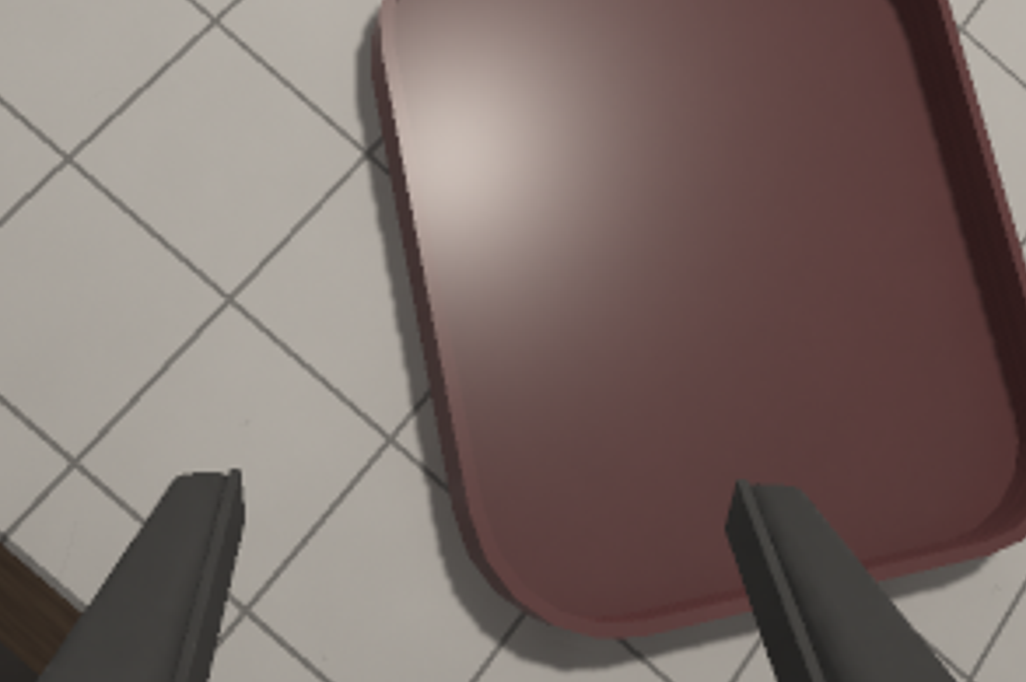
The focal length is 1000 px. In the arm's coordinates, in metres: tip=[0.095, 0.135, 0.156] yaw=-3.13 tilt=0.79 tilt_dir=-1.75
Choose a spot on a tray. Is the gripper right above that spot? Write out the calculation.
Tray: at (705, 250)
Where the gripper would land if lowered straight down: (373, 508)
Gap right in the picture ≈ 0.079 m
Gap up in the picture ≈ 0.063 m
Picture right, in the arm's axes = (cos(yaw), sin(yaw)) = (cos(-3.13), sin(-3.13)) = (-1.000, -0.012)
Picture up, in the arm's axes = (-sin(yaw), cos(yaw)) = (0.012, -1.000)
Move = gap right × picture right + gap up × picture up = 0.079 × (-1.000, -0.012) + 0.063 × (0.012, -1.000) = (-0.078, -0.064) m
Goal = tip + move = (0.095, 0.135) + (-0.078, -0.064) = (0.017, 0.071) m
Length of the move = √((-0.078)² + (-0.064)²) = 0.101 m
Lined up (within 0.02 m)? 0.101 ≥ 0.02, so no
